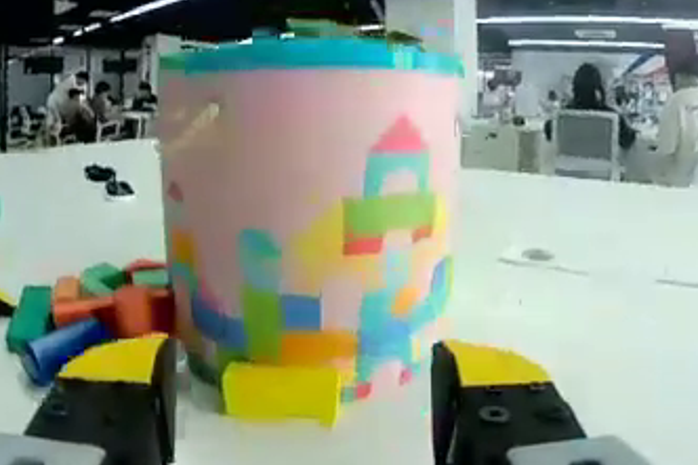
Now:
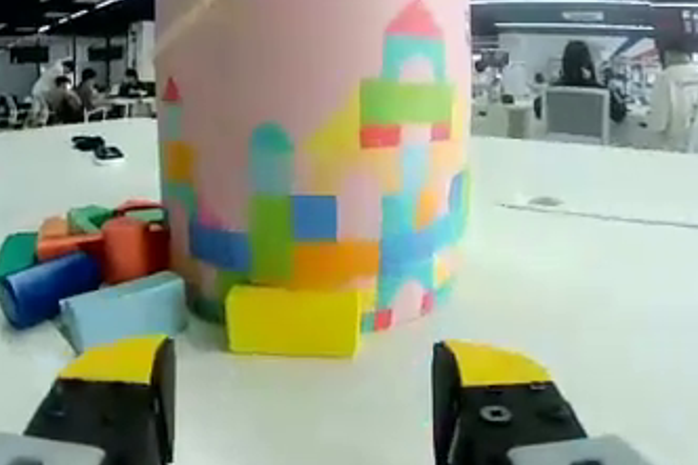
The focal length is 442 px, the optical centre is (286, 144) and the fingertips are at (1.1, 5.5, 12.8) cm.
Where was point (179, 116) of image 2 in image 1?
[181, 211]
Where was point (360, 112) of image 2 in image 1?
[343, 225]
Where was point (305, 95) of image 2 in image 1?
[292, 208]
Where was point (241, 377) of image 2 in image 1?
[237, 438]
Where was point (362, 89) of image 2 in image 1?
[345, 205]
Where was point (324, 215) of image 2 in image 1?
[309, 311]
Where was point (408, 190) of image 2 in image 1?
[388, 286]
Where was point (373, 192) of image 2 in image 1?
[354, 292]
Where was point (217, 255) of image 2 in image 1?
[216, 332]
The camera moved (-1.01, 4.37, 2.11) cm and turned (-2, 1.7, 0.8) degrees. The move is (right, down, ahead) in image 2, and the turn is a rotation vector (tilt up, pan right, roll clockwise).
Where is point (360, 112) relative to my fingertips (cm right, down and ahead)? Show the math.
In image 1: (343, 225)
Lens distortion: small
Without the rotation = (343, 225) rotated by (2, -1.7, -0.8) degrees = (330, 208)
Parallax in y = 208 − 112 = 96 px
Pixels from centre = 208 − 144 = 64 px
Depth = (focal length × move down − pixels from centre × move ahead) ÷ parallax = (442 × 4.37 − 64 × 2.11) ÷ 96 = (1931.54 − 135.04) ÷ 96 = 1796.5 ÷ 96 = 18.7 cm
Right of the camera = (x − centre x) × depth ÷ focal length = (360 − 286) × 18.7 ÷ 442 = 3.1 cm
Down from the camera = (y − centre y) × depth ÷ focal length = (112 − 144) × 18.7 ÷ 442 = -1.4 cm
From the fingertips = (right, down, depth) − fingertips = (3.1, -1.4, 18.7) − (1.1, 5.5, 12.8) = (2.0, -6.9, 5.9) cm
Between the fingers? no
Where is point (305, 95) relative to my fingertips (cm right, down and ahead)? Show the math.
In image 1: (292, 208)
Lens distortion: small
Without the rotation = (292, 208) rotated by (2, -1.7, -0.8) degrees = (280, 192)
Parallax in y = 192 − 95 = 97 px
Pixels from centre = 192 − 144 = 48 px
Depth = (focal length × move down − pixels from centre × move ahead) ÷ parallax = (442 × 4.37 − 48 × 2.11) ÷ 97 = (1931.54 − 101.28) ÷ 97 = 1830.26 ÷ 97 = 18.9 cm
Right of the camera = (x − centre x) × depth ÷ focal length = (305 − 286) × 18.9 ÷ 442 = 0.8 cm
Down from the camera = (y − centre y) × depth ÷ focal length = (95 − 144) × 18.9 ÷ 442 = -2.1 cm
From the fingertips = (right, down, depth) − fingertips = (0.8, -2.1, 18.9) − (1.1, 5.5, 12.8) = (-0.3, -7.6, 6.1) cm
Between the fingers? no
